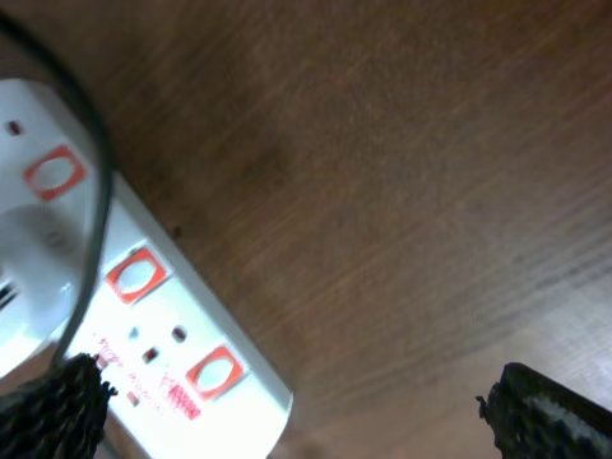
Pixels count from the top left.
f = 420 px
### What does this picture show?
A white power strip with red-framed switches lies on a dark brown wooden surface, with a dark cable passing over it and black gripper tips at the bottom edge.

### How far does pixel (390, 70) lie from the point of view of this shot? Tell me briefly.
That's 174 mm.

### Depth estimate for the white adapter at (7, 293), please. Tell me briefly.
That's 146 mm.

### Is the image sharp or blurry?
Somewhat blurry

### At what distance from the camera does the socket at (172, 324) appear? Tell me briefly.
178 mm or so.

